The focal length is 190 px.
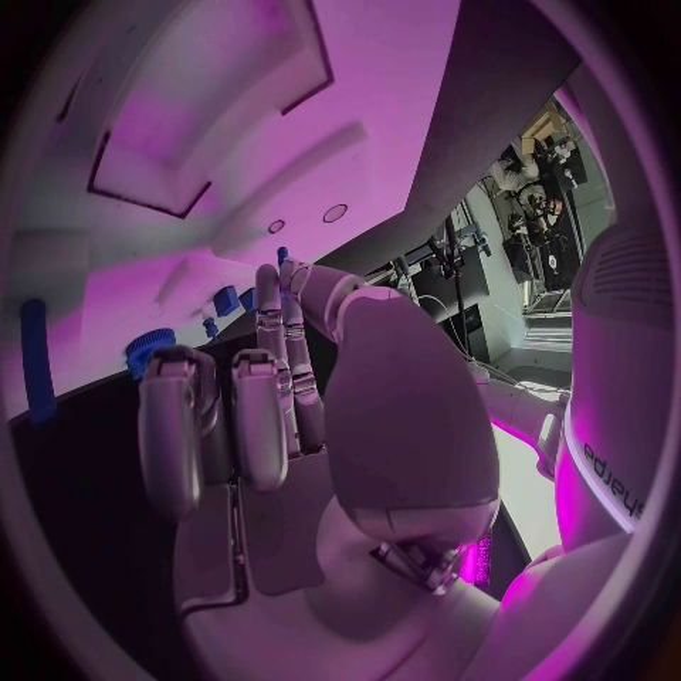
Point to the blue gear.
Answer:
(148, 348)

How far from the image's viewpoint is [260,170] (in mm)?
77

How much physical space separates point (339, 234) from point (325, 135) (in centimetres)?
12.3

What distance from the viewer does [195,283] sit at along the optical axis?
126 millimetres

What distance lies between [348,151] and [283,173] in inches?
1.43

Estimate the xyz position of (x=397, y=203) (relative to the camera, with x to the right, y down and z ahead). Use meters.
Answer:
(0.071, -0.125, 0.190)

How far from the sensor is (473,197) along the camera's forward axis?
2001 millimetres

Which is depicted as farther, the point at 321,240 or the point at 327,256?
the point at 327,256

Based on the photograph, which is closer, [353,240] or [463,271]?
[353,240]

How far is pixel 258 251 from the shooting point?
0.138 meters

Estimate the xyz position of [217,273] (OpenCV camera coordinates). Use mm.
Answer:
(-94, -43, 132)

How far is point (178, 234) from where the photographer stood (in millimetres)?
78

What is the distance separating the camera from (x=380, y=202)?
17.1cm

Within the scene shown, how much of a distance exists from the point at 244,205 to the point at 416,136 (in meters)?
0.118

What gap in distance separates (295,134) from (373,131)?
1.84 inches

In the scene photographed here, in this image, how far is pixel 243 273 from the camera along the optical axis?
0.156 metres

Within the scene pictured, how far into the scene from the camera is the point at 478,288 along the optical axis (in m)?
1.178

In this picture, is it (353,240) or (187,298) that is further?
(353,240)
